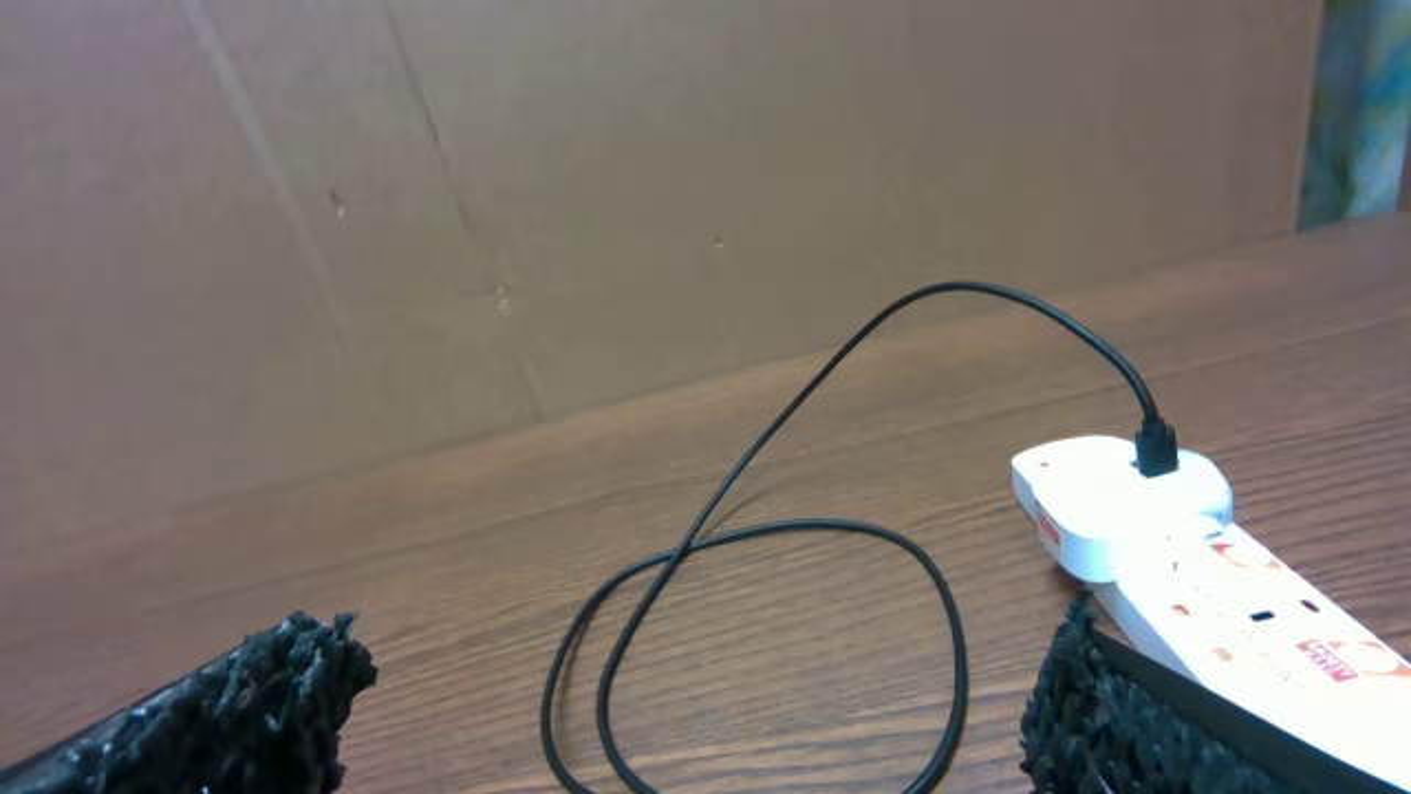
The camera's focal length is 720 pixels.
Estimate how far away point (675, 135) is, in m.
0.562
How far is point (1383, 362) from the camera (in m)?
0.408
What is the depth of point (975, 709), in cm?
28.4
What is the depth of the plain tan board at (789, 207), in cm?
59.3
